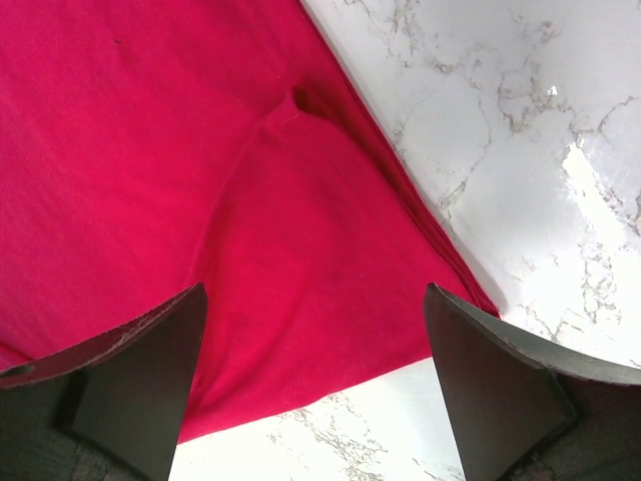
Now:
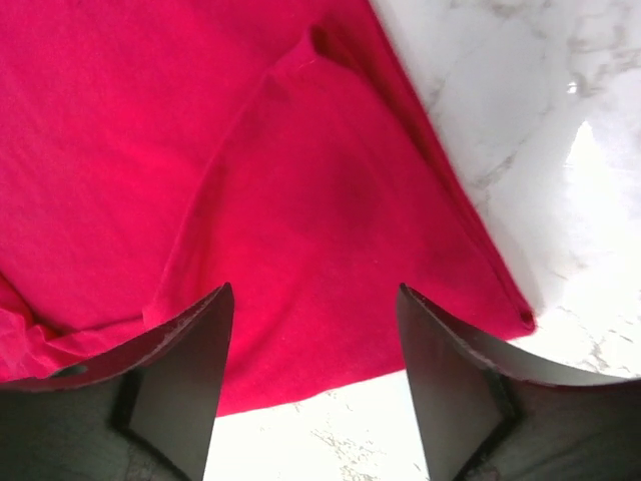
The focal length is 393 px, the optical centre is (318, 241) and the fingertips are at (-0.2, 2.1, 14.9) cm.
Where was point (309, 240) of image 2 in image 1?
[304, 261]
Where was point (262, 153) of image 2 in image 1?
[260, 190]
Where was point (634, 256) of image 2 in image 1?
[573, 257]
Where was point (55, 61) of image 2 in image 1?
[78, 120]
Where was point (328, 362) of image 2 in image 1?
[327, 368]
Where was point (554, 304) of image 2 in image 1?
[514, 302]
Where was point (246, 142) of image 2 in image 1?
[246, 181]
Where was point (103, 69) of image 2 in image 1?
[121, 125]
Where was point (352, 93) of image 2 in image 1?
[330, 138]
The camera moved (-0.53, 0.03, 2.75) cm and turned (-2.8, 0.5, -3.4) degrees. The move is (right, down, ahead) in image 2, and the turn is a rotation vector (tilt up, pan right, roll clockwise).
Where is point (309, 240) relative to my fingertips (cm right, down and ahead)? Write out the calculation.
Same point in image 1: (304, 261)
Lens distortion: small
Corrected for the turn = (304, 261) rotated by (2.8, -0.5, 3.4) degrees = (300, 241)
Parallax in x = 300 - 309 = -9 px, too small to triangulate
Depth ≈ 18.1 cm
Right of the camera = (x - centre x) × depth / focal length = (309 - 318) × 18.1 / 393 = -0.4 cm
Down from the camera = (y - centre y) × depth / focal length = (240 - 241) × 18.1 / 393 = 0.0 cm
From the fingertips = (right, down, depth) - fingertips = (-0.4, 0.0, 18.1) - (-0.2, 2.1, 14.9) = (-0.2, -2.1, 3.2) cm
Between the fingers? no
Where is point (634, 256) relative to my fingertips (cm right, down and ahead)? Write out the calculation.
Same point in image 1: (573, 257)
Lens distortion: small
Corrected for the turn = (573, 257) rotated by (2.8, -0.5, 3.4) degrees = (567, 253)
Parallax in x = 567 - 634 = -67 px
Pixels from centre = 567 - 318 = 249 px
Depth = (focal length × move right - pixels from centre × move ahead) / parallax = (393 × (-0.53) - 249 × 2.75) / (-67) = (-208.29 - 684.75) / (-67) = -893.04 / (-67) = 13.3 cm
Right of the camera ≈ 10.9 cm
Down from the camera ≈ 0.5 cm
From the fingertips = (right, down, depth) - fingertips = (10.9, 0.5, 13.3) - (-0.2, 2.1, 14.9) = (11.1, -1.6, -1.6) cm
Between the fingers? no
